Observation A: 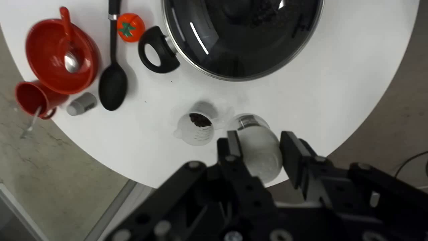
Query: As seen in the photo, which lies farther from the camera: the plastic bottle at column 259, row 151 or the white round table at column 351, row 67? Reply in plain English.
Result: Measured from the camera, the farther of the plastic bottle at column 259, row 151 and the white round table at column 351, row 67 is the white round table.
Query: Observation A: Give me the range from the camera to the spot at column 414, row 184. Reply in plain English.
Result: The distance from the camera to the spot at column 414, row 184 is 1.516 m.
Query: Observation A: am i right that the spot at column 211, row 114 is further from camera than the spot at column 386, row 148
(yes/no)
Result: No.
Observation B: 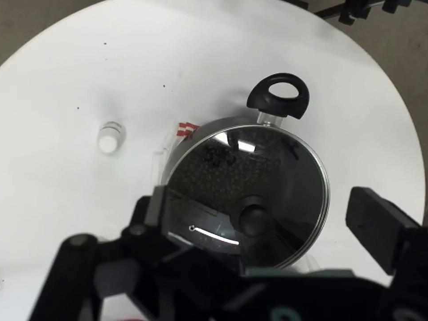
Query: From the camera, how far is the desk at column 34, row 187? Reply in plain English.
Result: In this image, the depth of the desk at column 34, row 187 is roughly 0.539 m.
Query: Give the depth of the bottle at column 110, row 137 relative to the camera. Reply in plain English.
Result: The distance from the camera to the bottle at column 110, row 137 is 0.501 m.
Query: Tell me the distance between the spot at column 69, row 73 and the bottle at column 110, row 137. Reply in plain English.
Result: The spot at column 69, row 73 and the bottle at column 110, row 137 sit about 0.115 m from each other.
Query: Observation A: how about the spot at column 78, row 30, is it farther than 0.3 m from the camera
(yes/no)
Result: Yes.
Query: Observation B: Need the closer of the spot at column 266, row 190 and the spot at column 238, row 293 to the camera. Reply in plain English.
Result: Depth-wise, of the spot at column 266, row 190 and the spot at column 238, row 293, the nearer is the spot at column 238, row 293.
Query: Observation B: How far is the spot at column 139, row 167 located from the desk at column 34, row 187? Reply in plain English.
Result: The estimated distance from the desk at column 34, row 187 to the spot at column 139, row 167 is 0.181 m.
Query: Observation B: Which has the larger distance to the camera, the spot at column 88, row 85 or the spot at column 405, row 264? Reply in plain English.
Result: Of the two, the spot at column 88, row 85 and the spot at column 405, row 264, the farther is the spot at column 88, row 85.
